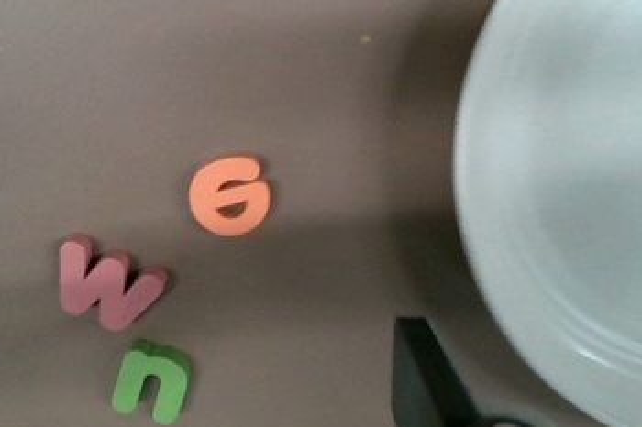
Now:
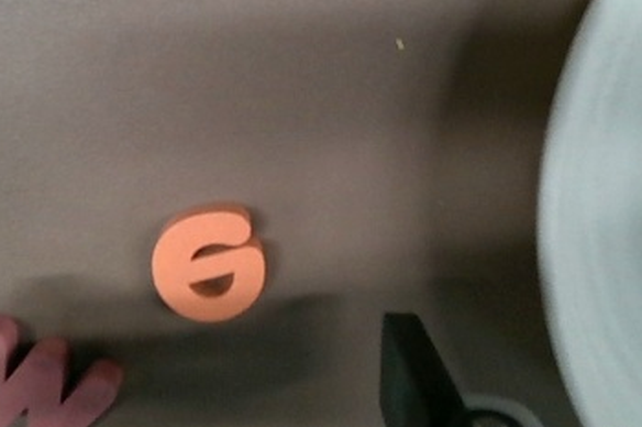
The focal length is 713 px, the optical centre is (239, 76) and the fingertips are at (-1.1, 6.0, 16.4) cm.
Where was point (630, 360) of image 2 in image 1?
[530, 266]
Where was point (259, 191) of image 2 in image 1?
[266, 143]
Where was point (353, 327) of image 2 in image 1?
[333, 240]
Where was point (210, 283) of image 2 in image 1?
[230, 208]
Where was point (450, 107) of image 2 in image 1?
[403, 83]
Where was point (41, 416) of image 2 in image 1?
[109, 304]
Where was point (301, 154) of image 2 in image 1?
[296, 117]
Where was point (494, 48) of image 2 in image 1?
[433, 43]
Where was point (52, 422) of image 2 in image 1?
[117, 308]
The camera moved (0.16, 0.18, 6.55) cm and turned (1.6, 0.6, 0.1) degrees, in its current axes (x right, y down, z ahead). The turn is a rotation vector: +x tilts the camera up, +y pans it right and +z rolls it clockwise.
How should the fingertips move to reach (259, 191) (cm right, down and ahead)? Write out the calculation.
In image 1: (266, 143)
Lens distortion: small
Corrected for the turn = (266, 143) rotated by (-1.6, -0.6, -0.1) degrees = (259, 163)
Parallax in y = 163 - 191 = -28 px
Pixels from centre = 163 - 76 = 87 px
Depth = (focal length × move down - pixels from centre × move ahead) / parallax = (713 × 0.18 - 87 × 6.55) / (-28) = (128.34 - 569.85) / (-28) = -441.51 / (-28) = 15.8 cm
Right of the camera = (x - centre x) × depth / focal length = (259 - 239) × 15.8 / 713 = 0.4 cm
Down from the camera = (y - centre y) × depth / focal length = (191 - 76) × 15.8 / 713 = 2.5 cm
From the fingertips = (right, down, depth) - fingertips = (0.4, 2.5, 15.8) - (-1.1, 6.0, 16.4) = (1.5, -3.5, -0.6) cm
Between the fingers? no
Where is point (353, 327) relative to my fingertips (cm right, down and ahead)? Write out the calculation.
In image 1: (333, 240)
Lens distortion: small
Corrected for the turn = (333, 240) rotated by (-1.6, -0.6, -0.1) degrees = (326, 261)
Parallax in y = 261 - 327 = -66 px
Pixels from centre = 261 - 76 = 185 px
Depth = (focal length × move down - pixels from centre × move ahead) / parallax = (713 × 0.18 - 185 × 6.55) / (-66) = (128.34 - 1211.75) / (-66) = -1083.41 / (-66) = 16.4 cm
Right of the camera = (x - centre x) × depth / focal length = (353 - 239) × 16.4 / 713 = 2.6 cm
Down from the camera = (y - centre y) × depth / focal length = (327 - 76) × 16.4 / 713 = 5.8 cm
From the fingertips = (right, down, depth) - fingertips = (2.6, 5.8, 16.4) - (-1.1, 6.0, 16.4) = (3.7, -0.2, 0.0) cm
Between the fingers? maybe
